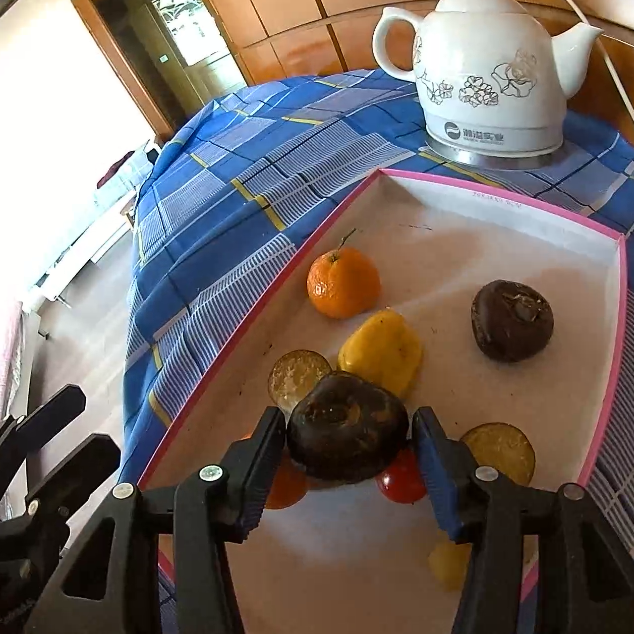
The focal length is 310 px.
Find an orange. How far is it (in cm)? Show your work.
Location: (342, 280)
Edges: (310, 299), (372, 263)
Apparent span = sqrt((372 - 310)**2 + (299 - 263)**2) = 72 px
Physical span ~ 4.1 cm
Distance from the camera = focal length * physical span / apparent span = 310 * 4.1 / 72 = 17.7 cm
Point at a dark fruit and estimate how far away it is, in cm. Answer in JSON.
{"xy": [512, 318], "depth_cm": 13.3}
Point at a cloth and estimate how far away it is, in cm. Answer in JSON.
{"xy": [235, 193], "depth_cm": 31.0}
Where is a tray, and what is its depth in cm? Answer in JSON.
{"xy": [339, 562], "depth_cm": 11.9}
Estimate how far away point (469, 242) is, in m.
0.190
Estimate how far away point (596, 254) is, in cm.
14.5
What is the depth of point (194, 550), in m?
0.048
